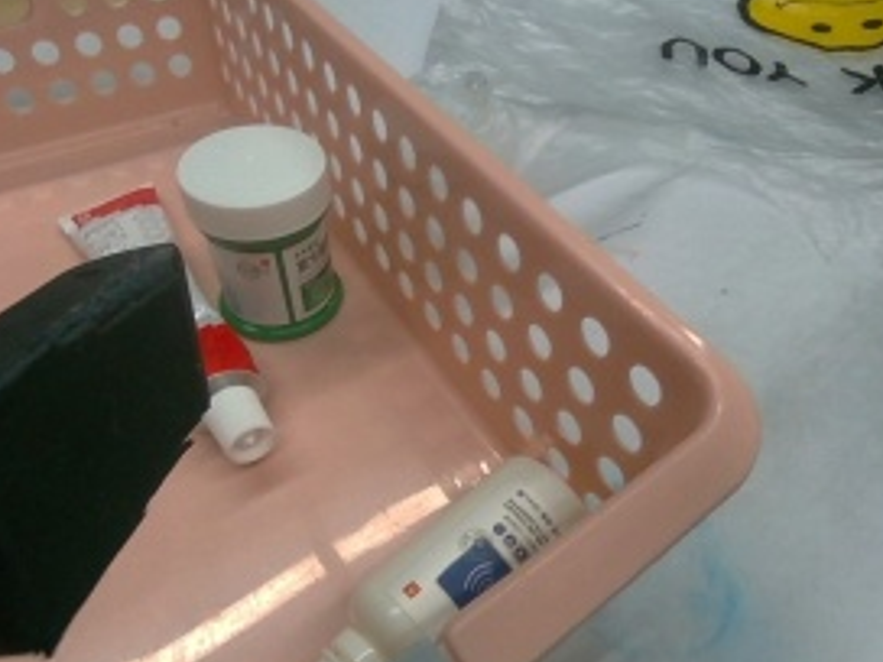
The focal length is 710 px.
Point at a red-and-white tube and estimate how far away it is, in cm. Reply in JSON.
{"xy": [121, 222], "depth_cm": 23.8}
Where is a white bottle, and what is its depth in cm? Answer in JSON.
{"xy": [504, 520], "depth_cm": 15.5}
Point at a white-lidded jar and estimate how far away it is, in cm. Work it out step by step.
Pixel: (251, 173)
Edge pixels: (247, 129), (274, 338)
Apparent span = √((274 − 247)² + (338 − 129)²) = 211 px
True span ≈ 6.3 cm
Depth = focal length × true span / apparent span = 710 × 6.3 / 211 = 21.2 cm
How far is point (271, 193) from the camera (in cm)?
18.9
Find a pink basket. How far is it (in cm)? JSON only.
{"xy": [498, 352], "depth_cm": 18.1}
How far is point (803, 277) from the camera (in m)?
0.26
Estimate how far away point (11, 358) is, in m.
0.06
